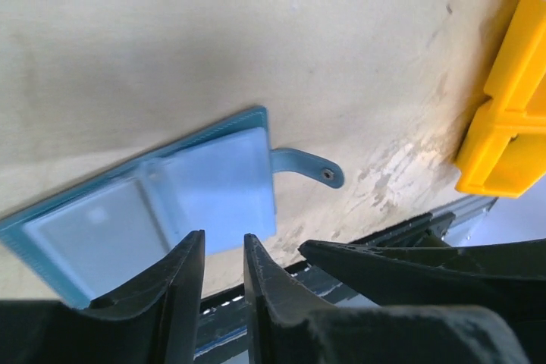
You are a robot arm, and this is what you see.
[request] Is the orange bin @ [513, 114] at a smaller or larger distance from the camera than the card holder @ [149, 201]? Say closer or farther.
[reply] Farther
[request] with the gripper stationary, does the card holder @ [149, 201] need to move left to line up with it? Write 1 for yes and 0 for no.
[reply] 0
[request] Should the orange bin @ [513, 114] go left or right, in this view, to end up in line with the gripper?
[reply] Left
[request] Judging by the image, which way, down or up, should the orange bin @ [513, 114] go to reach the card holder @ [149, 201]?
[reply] Down
